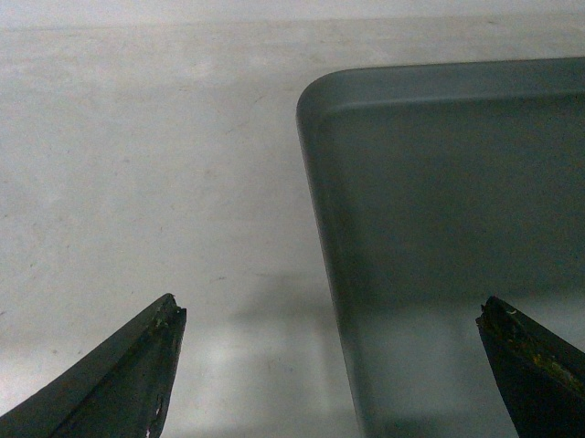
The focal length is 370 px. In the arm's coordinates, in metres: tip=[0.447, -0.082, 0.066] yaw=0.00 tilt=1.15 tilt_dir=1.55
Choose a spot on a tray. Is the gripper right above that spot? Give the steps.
Tray: pixel (457, 228)
Where the gripper would land: (324, 338)
Offset right in the image ≈ 0.056 m
Offset up in the image ≈ 0.043 m
Image right, in the arm's axes = (cos(yaw), sin(yaw)) = (cos(0.00), sin(0.00)) = (1.000, 0.000)
Image up, in the arm's axes = (-sin(yaw), cos(yaw)) = (0.000, 1.000)
Move = offset right * image right + offset up * image up = 0.056 * (1.000, 0.000) + 0.043 * (0.000, 1.000) = (0.056, 0.043) m
Target = tip + move = (0.447, -0.082) + (0.056, 0.043) = (0.503, -0.039) m
Length of the move = sqrt(0.056^2 + 0.043^2) = 0.071 m
Lined up (within 0.02 m)? 0.071 >= 0.02, so no
